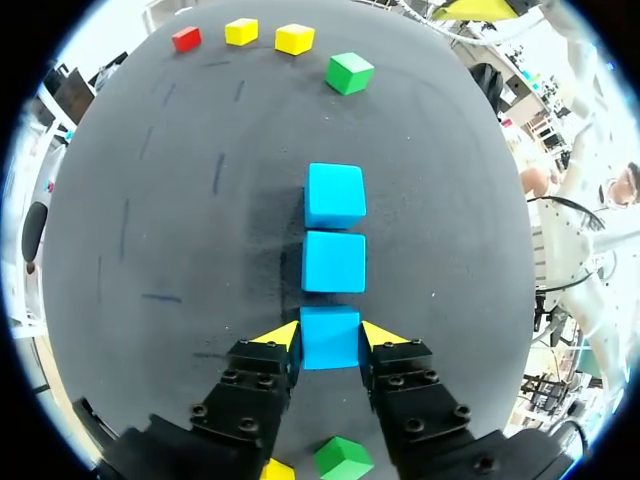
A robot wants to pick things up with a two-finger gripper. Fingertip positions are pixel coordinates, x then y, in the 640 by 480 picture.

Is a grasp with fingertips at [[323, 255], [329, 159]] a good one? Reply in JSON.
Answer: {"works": false, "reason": "blocked"}

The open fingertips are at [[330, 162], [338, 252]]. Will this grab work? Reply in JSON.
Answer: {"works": false, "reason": "blocked"}

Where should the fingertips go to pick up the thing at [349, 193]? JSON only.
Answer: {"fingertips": [[284, 202], [368, 206]]}

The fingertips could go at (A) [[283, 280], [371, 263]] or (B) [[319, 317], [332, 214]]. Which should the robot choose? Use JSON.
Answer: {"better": "A", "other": "blocked"}

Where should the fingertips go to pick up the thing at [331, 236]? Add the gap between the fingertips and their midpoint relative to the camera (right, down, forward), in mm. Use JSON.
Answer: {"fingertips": [[281, 263], [369, 266]], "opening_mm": 54, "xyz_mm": [-2, 12, 125]}

